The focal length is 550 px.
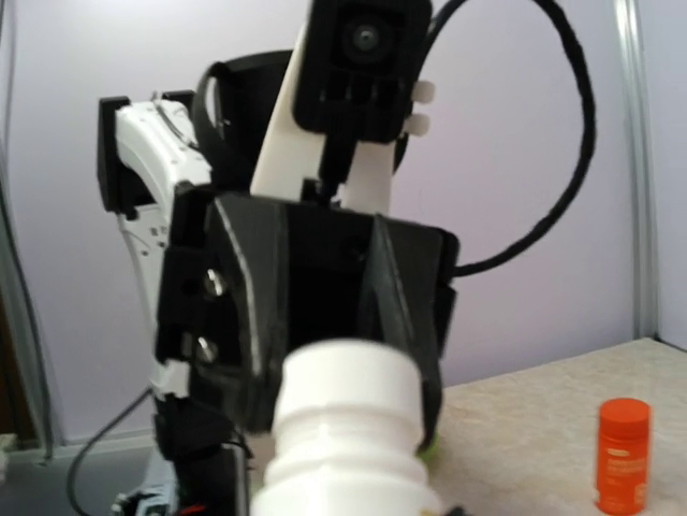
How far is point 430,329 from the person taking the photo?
12.8 centimetres

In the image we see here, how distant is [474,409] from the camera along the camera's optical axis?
0.75 metres

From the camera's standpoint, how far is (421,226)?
17.3 cm

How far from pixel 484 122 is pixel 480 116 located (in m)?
0.01

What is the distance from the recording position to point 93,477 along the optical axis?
2.202 feet

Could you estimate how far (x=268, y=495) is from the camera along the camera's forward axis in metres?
0.08

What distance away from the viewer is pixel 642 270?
36.16 inches

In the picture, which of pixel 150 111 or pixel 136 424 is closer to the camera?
pixel 150 111

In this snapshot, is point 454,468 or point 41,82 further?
point 41,82

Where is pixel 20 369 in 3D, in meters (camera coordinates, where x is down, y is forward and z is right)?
(0.162, 0.726, -0.464)

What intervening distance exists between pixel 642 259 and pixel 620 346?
0.17 m

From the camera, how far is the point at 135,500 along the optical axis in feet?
2.01

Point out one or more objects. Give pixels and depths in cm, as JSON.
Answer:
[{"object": "orange-red bottle", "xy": [623, 457], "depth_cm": 45.6}]

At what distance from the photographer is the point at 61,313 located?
75.0 centimetres

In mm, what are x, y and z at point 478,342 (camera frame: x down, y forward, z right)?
(139, 890, 233)

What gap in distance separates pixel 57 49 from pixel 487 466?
78.5 centimetres

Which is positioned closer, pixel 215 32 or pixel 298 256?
pixel 298 256

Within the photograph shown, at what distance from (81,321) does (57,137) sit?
269 mm
